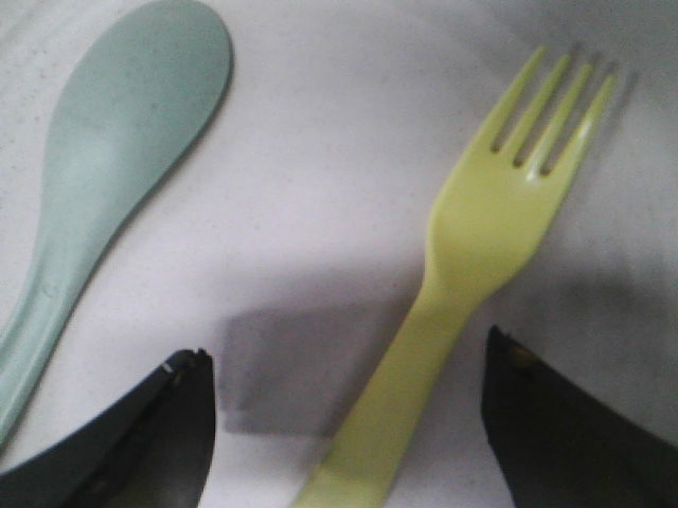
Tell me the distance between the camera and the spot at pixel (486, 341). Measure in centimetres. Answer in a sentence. The spot at pixel (486, 341) has a depth from the camera of 12.6 cm.
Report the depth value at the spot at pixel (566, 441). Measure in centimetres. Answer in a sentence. The camera is separated from the spot at pixel (566, 441) by 8.0 cm.
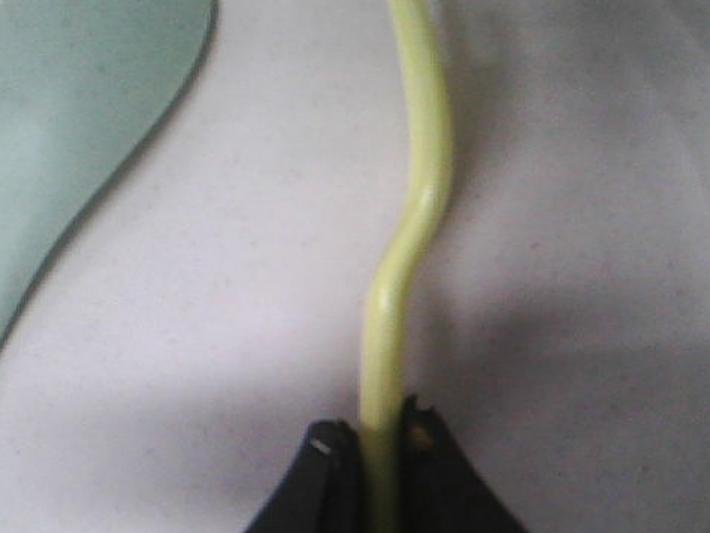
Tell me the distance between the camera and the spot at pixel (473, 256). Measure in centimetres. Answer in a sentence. The spot at pixel (473, 256) has a depth from the camera of 12.8 cm.
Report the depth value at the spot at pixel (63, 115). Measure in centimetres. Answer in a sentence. The camera is separated from the spot at pixel (63, 115) by 12.5 cm.
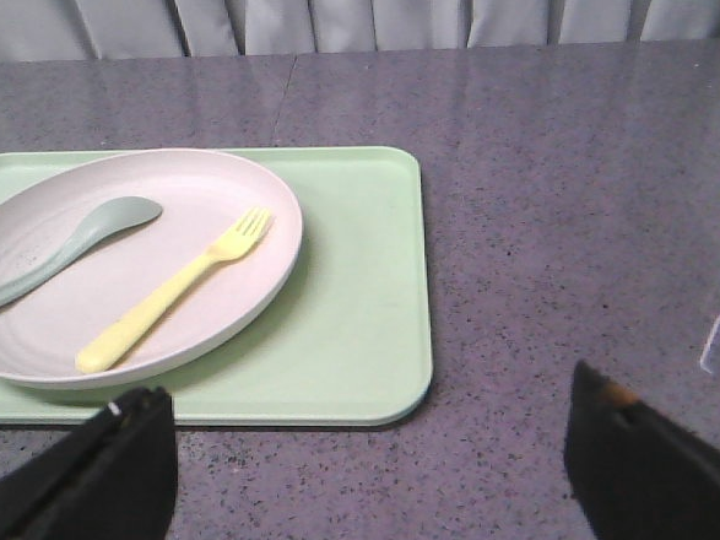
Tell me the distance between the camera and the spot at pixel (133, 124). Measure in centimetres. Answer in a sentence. The spot at pixel (133, 124) has a depth from the camera of 56.5 cm.
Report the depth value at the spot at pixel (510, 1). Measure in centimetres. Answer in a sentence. The camera is separated from the spot at pixel (510, 1) by 64.3 cm.
